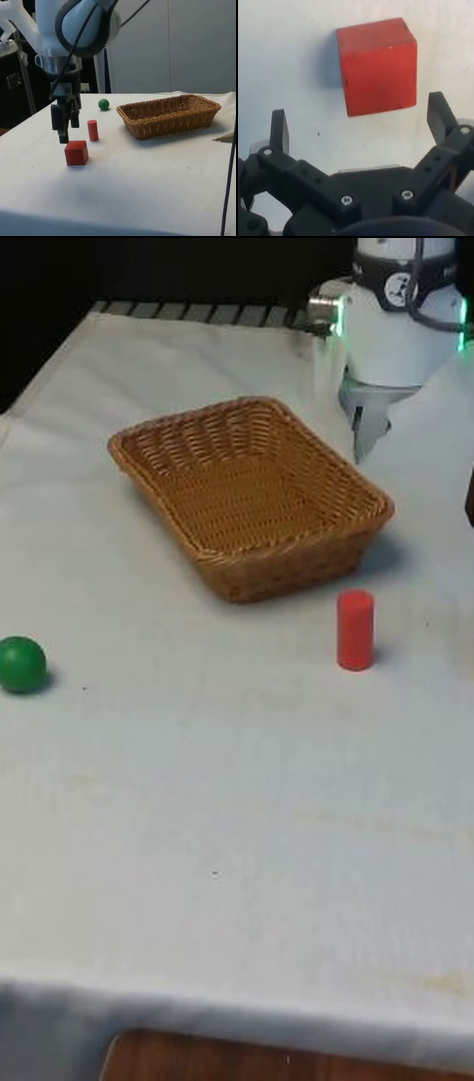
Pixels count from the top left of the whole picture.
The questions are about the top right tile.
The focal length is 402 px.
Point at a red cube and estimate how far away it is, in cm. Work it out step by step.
Position in the image: (376, 65)
Edges: (373, 22), (387, 112)
Apparent size = √((387 - 373)² + (112 - 22)²) = 91 px
True size ≈ 6.6 cm
Depth = focal length · true size / apparent size = 402 · 6.6 / 91 = 29.2 cm
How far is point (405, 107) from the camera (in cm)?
28.8
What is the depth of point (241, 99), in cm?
34.1
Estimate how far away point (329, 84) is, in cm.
33.2
